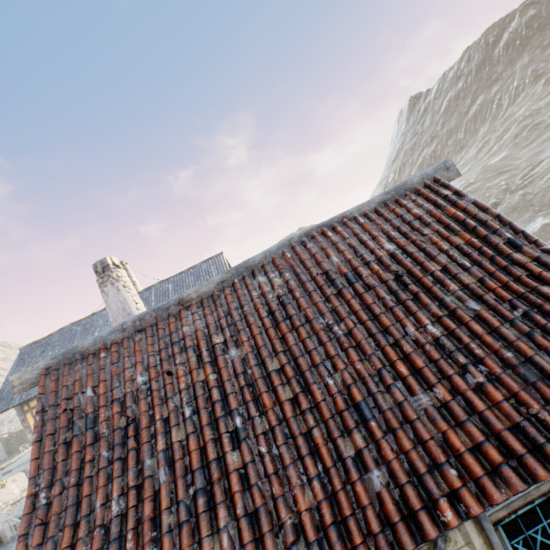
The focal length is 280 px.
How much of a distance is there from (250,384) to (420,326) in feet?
7.55

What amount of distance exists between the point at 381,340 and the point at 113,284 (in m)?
6.57

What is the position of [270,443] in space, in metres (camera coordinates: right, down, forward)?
(-0.05, 1.91, 3.12)

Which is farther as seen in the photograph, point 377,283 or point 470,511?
point 377,283

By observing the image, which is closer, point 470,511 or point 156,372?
point 470,511

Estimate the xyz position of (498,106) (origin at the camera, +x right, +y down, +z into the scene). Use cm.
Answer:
(5368, -4049, 6594)

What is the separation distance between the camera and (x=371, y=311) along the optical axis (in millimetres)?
3752

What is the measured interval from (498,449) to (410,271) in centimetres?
219

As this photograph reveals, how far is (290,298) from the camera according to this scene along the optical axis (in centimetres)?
422

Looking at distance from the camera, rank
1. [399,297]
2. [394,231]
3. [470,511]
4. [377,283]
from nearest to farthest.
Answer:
[470,511]
[399,297]
[377,283]
[394,231]

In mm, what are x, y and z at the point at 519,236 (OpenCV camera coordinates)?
(3435, -537, 3863)

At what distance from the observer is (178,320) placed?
4562 mm

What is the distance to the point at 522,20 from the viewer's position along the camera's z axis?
6731 cm

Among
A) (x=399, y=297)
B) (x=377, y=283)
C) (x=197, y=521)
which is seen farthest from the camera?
(x=377, y=283)

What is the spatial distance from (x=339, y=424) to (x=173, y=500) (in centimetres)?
201

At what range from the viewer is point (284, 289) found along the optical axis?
4355 millimetres

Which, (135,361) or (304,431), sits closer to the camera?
(304,431)

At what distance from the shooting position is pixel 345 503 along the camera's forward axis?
8.51 feet

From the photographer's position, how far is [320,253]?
4598 millimetres

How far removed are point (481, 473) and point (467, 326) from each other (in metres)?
1.51

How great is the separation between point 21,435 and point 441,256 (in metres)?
59.9

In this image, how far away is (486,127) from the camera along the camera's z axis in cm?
6719

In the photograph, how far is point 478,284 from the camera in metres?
3.61
